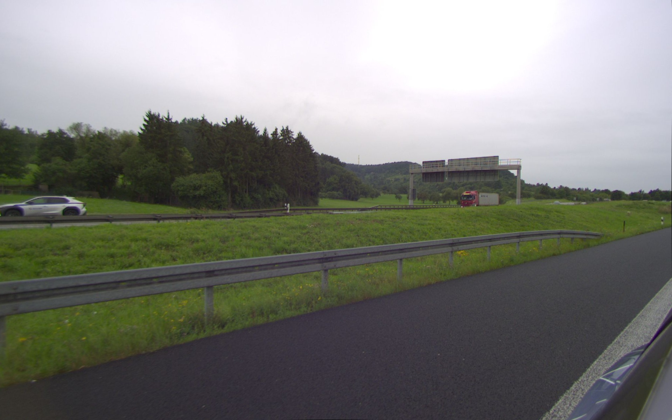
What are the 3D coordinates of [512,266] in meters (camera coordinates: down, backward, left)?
(1.49, -8.92, -4.64)

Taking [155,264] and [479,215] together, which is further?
[479,215]

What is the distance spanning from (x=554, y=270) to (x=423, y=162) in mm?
59691

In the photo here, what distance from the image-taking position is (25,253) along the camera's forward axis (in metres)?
6.96

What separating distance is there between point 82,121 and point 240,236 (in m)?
77.6

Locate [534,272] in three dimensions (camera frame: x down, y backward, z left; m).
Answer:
(1.49, -8.11, -4.74)

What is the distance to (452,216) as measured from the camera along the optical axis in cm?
1977

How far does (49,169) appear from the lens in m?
58.5

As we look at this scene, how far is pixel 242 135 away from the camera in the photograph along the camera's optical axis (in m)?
64.0

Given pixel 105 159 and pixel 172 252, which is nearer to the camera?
pixel 172 252

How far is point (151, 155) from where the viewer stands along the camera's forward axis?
199ft

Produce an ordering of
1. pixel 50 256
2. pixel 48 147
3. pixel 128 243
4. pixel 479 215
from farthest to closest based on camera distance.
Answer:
pixel 48 147
pixel 479 215
pixel 128 243
pixel 50 256

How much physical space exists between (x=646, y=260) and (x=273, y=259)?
35.2 ft

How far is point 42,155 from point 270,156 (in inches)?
1650

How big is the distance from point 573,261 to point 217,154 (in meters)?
58.9

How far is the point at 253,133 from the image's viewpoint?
69.5m

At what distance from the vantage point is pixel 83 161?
63.0m

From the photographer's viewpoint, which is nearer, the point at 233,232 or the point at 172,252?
the point at 172,252

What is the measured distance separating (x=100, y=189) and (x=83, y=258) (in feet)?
269

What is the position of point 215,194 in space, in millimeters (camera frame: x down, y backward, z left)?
(-1841, -57314, 19202)

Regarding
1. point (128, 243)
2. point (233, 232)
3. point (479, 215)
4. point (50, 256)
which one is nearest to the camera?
point (50, 256)

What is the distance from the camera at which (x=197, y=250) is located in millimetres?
8562

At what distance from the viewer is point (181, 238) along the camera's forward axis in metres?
9.14
